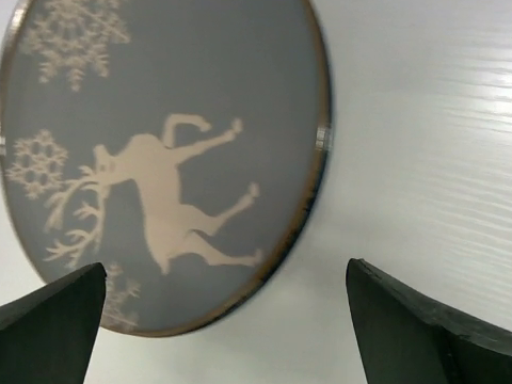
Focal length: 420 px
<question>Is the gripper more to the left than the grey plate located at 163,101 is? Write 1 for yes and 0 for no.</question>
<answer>0</answer>
